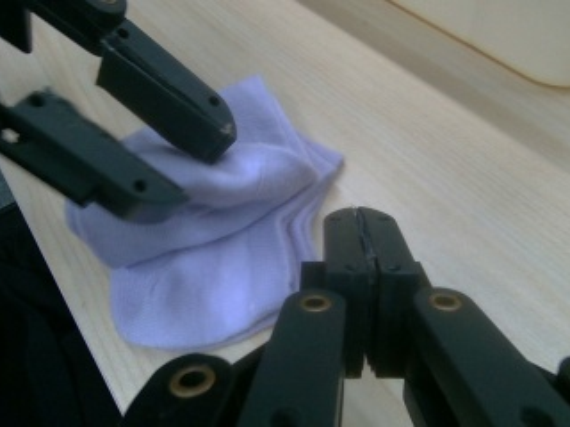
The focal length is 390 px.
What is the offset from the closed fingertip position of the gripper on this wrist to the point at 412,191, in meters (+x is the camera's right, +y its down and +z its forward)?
(0.032, -0.017, 0.038)

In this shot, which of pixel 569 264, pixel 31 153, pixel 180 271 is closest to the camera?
pixel 31 153

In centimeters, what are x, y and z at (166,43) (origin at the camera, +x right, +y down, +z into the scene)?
(-6.6, -9.6, 22.3)

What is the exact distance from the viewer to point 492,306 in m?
0.124

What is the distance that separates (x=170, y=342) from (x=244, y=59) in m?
0.142

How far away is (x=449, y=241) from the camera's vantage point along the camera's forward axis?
0.451 feet

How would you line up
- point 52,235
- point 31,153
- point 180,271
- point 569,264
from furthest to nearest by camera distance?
1. point 52,235
2. point 180,271
3. point 569,264
4. point 31,153

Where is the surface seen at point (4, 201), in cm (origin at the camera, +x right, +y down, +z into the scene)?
(-66.3, -2.7, 97.4)

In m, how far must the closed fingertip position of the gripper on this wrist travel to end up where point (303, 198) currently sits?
0.048

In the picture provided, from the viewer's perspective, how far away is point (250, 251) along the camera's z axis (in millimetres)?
151

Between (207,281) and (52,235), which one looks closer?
(207,281)

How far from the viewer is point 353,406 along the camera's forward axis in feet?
0.397

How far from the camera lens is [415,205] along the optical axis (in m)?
0.146

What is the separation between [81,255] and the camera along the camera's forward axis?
17.0 cm

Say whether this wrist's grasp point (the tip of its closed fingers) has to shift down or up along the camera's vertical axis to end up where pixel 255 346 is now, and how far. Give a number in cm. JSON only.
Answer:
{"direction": "down", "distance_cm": 3.8}

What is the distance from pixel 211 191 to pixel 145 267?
0.157 ft

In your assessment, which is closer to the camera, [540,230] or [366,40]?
[540,230]

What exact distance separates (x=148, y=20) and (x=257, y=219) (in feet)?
0.521

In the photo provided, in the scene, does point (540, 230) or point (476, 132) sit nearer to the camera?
point (540, 230)

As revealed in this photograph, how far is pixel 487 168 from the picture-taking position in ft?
0.481

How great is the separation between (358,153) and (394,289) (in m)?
0.102

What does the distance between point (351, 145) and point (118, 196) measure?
0.101 m

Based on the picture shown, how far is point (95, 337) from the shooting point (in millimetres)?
152

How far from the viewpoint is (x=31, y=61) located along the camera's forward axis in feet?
0.785

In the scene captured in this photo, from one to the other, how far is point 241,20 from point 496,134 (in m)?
0.150

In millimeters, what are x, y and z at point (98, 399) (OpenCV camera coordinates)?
(-107, 108, 232)

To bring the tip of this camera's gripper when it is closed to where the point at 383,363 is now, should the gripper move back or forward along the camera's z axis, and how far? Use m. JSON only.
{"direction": "back", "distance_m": 0.039}
